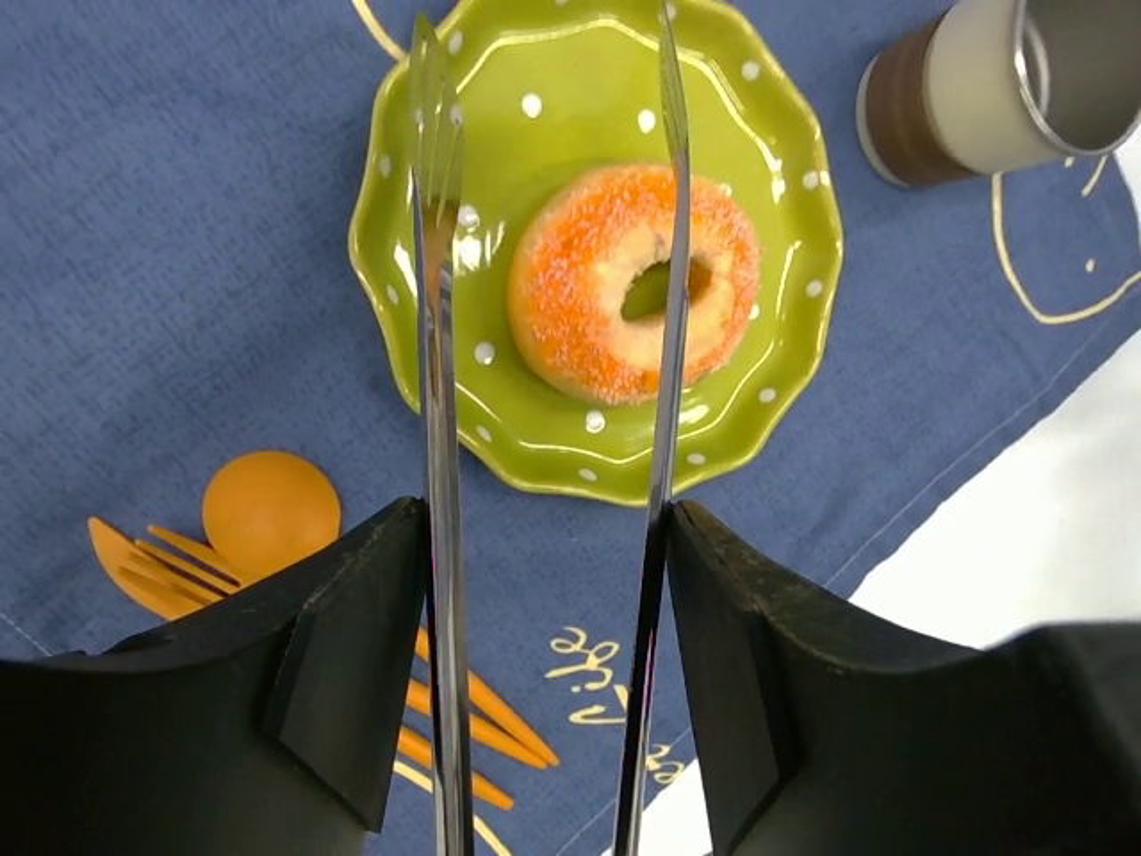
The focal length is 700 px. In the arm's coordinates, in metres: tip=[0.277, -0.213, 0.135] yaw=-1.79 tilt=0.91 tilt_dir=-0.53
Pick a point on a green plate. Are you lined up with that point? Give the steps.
Green plate: at (557, 75)
Going straight down, the gripper lands at: (446, 470)
Offset right in the picture ≈ 0.040 m
Offset up in the picture ≈ 0.144 m
Picture right, in the arm's axes = (cos(yaw), sin(yaw)) = (cos(-1.79), sin(-1.79)) = (-0.217, -0.976)
Picture up, in the arm's axes = (-sin(yaw), cos(yaw)) = (0.976, -0.217)
Move = offset right × picture right + offset up × picture up = 0.040 × (-0.217, -0.976) + 0.144 × (0.976, -0.217) = (0.132, -0.070) m
New position = tip + move = (0.277, -0.213) + (0.132, -0.070) = (0.409, -0.283) m
Length of the move = √(0.132² + (-0.070)²) = 0.149 m
Lined up (within 0.02 m)? 0.149 ≥ 0.02, so no
